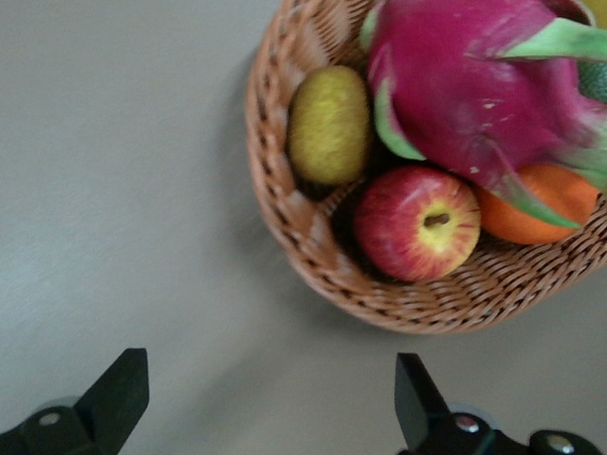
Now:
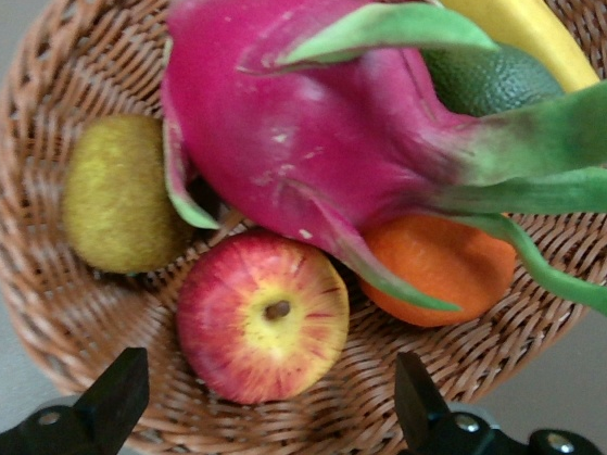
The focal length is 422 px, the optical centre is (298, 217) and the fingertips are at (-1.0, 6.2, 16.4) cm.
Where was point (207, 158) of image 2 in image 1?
[418, 111]
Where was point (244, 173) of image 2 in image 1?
[452, 125]
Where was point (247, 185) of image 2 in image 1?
[450, 133]
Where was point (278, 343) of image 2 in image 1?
[436, 241]
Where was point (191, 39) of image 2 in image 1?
[422, 24]
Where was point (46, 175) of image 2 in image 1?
[283, 107]
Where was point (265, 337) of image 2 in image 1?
[428, 236]
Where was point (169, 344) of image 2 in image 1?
[332, 238]
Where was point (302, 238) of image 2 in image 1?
[467, 173]
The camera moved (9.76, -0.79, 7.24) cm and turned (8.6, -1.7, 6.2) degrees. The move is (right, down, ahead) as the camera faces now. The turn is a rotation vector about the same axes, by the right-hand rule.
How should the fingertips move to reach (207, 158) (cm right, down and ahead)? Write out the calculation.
Same point in image 1: (418, 111)
Lens distortion: small
Without the rotation = (418, 111) rotated by (-8.6, 1.7, -6.2) degrees = (419, 163)
Parallax in x = 419 - 207 = 212 px
Pixels from centre = 419 - 298 = 121 px
Depth = (focal length * move right - pixels from centre * move ahead) / parallax = (422 * 9.76 - 121 * 7.24) / 212 = (4118.72 - 876.04) / 212 = 3242.68 / 212 = 15.3 cm
Right of the camera = (x - centre x) * depth / focal length = (207 - 298) * 15.3 / 422 = -3.3 cm
Down from the camera = (y - centre y) * depth / focal length = (158 - 217) * 15.3 / 422 = -2.1 cm
From the fingertips = (right, down, depth) - fingertips = (-3.3, -2.1, 15.3) - (-1.0, 6.2, 16.4) = (-2.3, -8.3, -1.1) cm
Between the fingers? no
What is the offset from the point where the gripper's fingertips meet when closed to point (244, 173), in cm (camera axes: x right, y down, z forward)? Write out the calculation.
Same point in image 1: (452, 125)
Lens distortion: small
Without the rotation = (452, 125) rotated by (-8.6, 1.7, -6.2) degrees = (455, 173)
Parallax in x = 455 - 244 = 211 px
Pixels from centre = 455 - 298 = 157 px
Depth = (focal length * move right - pixels from centre * move ahead) / parallax = (422 * 9.76 - 157 * 7.24) / 211 = (4118.72 - 1136.68) / 211 = 2982.04 / 211 = 14.1 cm
Right of the camera = (x - centre x) * depth / focal length = (244 - 298) * 14.1 / 422 = -1.8 cm
Down from the camera = (y - centre y) * depth / focal length = (173 - 217) * 14.1 / 422 = -1.5 cm
From the fingertips = (right, down, depth) - fingertips = (-1.8, -1.5, 14.1) - (-1.0, 6.2, 16.4) = (-0.8, -7.7, -2.3) cm
Between the fingers? no
